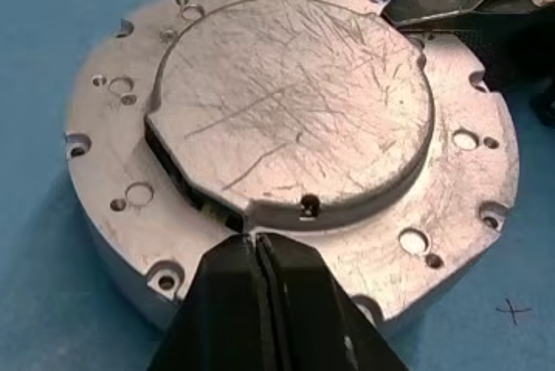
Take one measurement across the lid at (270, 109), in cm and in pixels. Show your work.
Physical size ≈ 5.2 cm
Opposite edges: (157, 83), (426, 146)
Size in pixels = √((426 − 157)² + (146 − 83)²) = 276 px
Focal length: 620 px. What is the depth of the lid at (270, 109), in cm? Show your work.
Depth = focal length × physical size / size in pixels = 620 × 5.2 / 276 = 11.7 cm
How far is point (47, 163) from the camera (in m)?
0.156
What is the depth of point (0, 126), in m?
0.159
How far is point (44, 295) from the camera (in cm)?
13.3
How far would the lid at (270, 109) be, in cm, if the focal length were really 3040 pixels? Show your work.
Depth = focal length × physical size / size in pixels = 3040 × 5.2 / 276 = 57.3 cm
